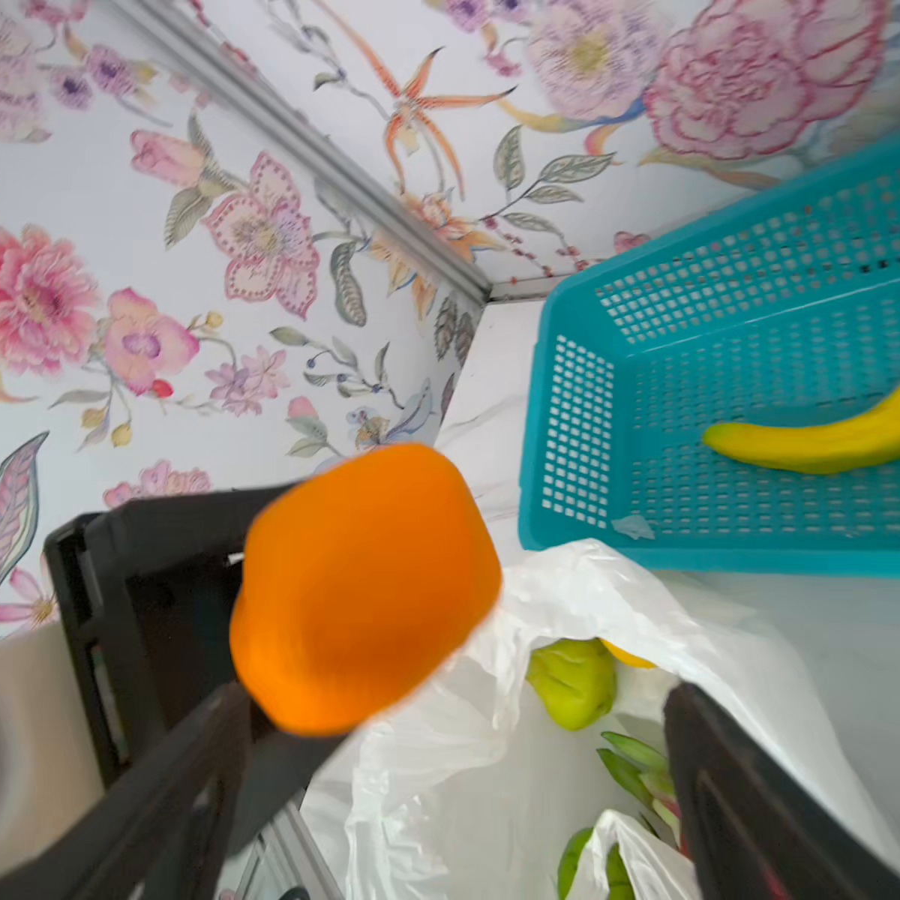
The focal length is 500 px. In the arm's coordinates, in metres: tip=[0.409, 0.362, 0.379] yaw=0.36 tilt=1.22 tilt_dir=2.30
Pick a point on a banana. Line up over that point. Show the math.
Banana: at (886, 433)
Going straight down, the gripper lands at: (858, 767)
Offset right in the image ≈ 0.090 m
Offset up in the image ≈ 0.170 m
Image right, in the arm's axes = (cos(yaw), sin(yaw)) = (cos(0.36), sin(0.36)) = (0.936, 0.352)
Image up, in the arm's axes = (-sin(yaw), cos(yaw)) = (-0.352, 0.936)
Move = offset right × image right + offset up × image up = 0.090 × (0.936, 0.352) + 0.170 × (-0.352, 0.936) = (0.024, 0.191) m
Target = tip + move = (0.409, 0.362) + (0.024, 0.191) = (0.433, 0.553) m
Length of the move = √(0.024² + 0.191²) = 0.193 m
Lined up before moving (within 0.02 m)? 0.193 ≥ 0.02, so no
